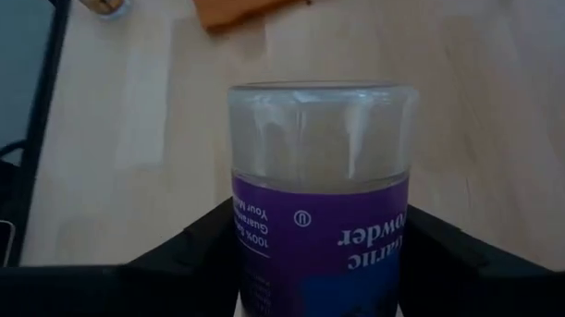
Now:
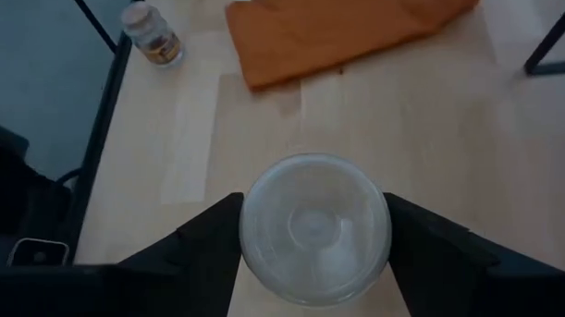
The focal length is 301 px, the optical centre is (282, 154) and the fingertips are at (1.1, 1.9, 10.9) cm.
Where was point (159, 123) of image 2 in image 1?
[109, 80]
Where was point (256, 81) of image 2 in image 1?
[212, 20]
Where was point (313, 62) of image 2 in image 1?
out of view
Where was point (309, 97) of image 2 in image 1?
[274, 34]
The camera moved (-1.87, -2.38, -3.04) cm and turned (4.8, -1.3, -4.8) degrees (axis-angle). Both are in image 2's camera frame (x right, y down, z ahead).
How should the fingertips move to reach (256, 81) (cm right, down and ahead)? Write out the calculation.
Match in image 1: (212, 20)
Lens distortion: small
Corrected for the turn = (212, 20) rotated by (-4.8, 1.3, 4.8) degrees = (231, 45)
Parallax in y = 45 − 81 = -36 px
Pixels from centre = 45 − 154 = -109 px
Depth = (focal length × move down − pixels from centre × move ahead) ÷ parallax = (301 × (-2.38) − (-109) × (-3.04)) ÷ (-36) = (-716.38 − 331.36) ÷ (-36) = -1047.74 ÷ (-36) = 29.1 cm
Right of the camera = (x − centre x) × depth ÷ focal length = (256 − 282) × 29.1 ÷ 301 = -2.5 cm
Down from the camera = (y − centre y) × depth ÷ focal length = (81 − 154) × 29.1 ÷ 301 = -7.1 cm
From the fingertips = (right, down, depth) − fingertips = (-2.5, -7.1, 29.1) − (1.1, 1.9, 10.9) = (-3.6, -9.0, 18.2) cm
If I closed now, would that point be between the fingertips? no
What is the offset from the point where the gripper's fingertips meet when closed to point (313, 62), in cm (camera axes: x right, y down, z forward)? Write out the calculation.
Match in image 1: out of view, so can't triangulate
Depth by eye ≈ 28.6 cm
Right of the camera = (x − centre x) × depth ÷ focal length = (313 − 282) × 28.6 ÷ 301 = 2.9 cm
Down from the camera = (y − centre y) × depth ÷ focal length = (62 − 154) × 28.6 ÷ 301 = -8.7 cm
From the fingertips = (right, down, depth) − fingertips = (2.9, -8.7, 28.6) − (1.1, 1.9, 10.9) = (1.8, -10.6, 17.7) cm
If I closed now, would that point be between the fingertips? no
